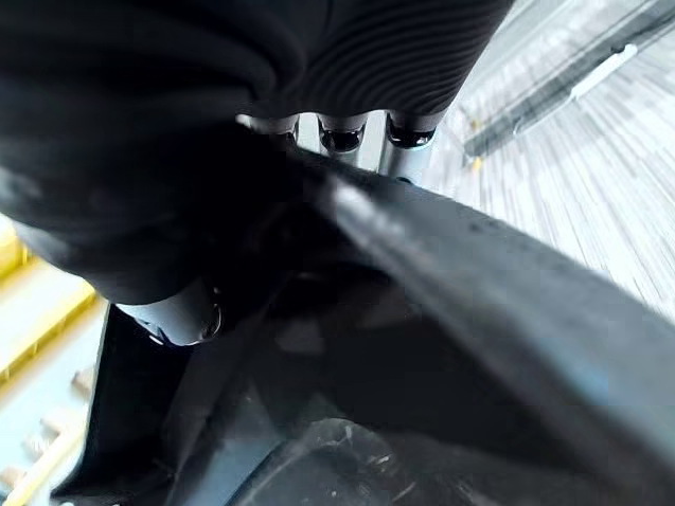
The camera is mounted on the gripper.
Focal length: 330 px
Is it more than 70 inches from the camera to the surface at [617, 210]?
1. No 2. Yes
1
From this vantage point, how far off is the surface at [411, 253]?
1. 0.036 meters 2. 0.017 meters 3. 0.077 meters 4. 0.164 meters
3
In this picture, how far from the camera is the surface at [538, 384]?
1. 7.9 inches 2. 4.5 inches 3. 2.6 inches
3
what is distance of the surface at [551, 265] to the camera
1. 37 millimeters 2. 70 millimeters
2
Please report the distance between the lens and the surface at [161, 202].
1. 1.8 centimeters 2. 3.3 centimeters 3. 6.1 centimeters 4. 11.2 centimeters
3
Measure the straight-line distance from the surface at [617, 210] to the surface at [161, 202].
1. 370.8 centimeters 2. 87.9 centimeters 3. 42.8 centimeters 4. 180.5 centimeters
2
